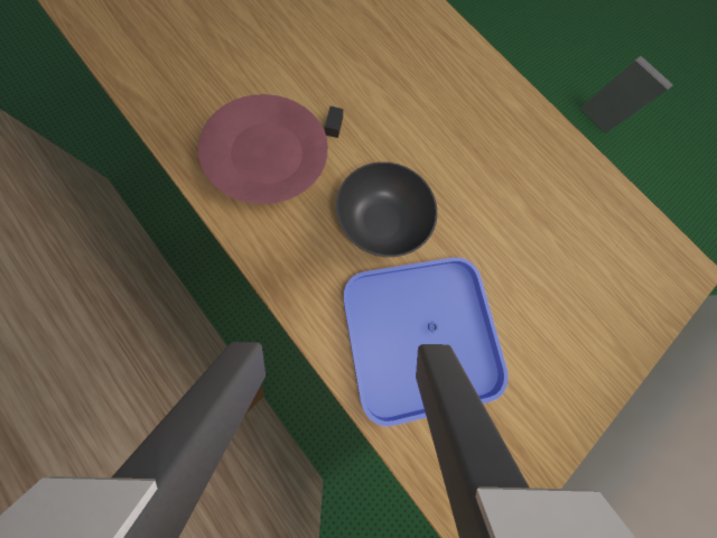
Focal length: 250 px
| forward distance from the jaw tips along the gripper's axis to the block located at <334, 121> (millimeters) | 389 |
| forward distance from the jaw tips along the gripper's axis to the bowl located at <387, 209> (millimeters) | 338 |
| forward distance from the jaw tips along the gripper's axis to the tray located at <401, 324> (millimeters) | 248 |
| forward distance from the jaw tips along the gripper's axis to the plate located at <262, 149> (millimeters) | 363 |
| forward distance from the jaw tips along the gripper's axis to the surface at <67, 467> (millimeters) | 121 |
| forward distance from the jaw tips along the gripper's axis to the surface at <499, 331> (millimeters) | 263 |
